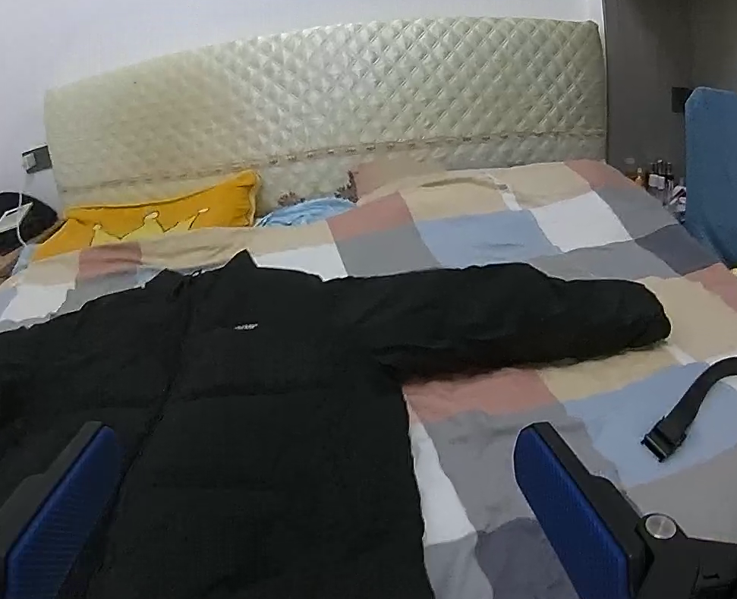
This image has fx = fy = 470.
How much is the distance from the spot at pixel (260, 427) to the spot at pixel (470, 450) (millimeters)? No need to be exact.
=> Straight line: 230 mm.
Camera-to-spot at pixel (470, 450) range (millimeters)? No need to be exact.
=> Close to 485 mm.
Tell me which of the jacket near (247, 436) and the bed cover near (509, 562) sits nearer to the lens.
=> I'd say the bed cover.
How far does the spot at pixel (70, 480) lie from the point of view of this shot (millimeters)? No need to be exact.
=> That's 78 mm.
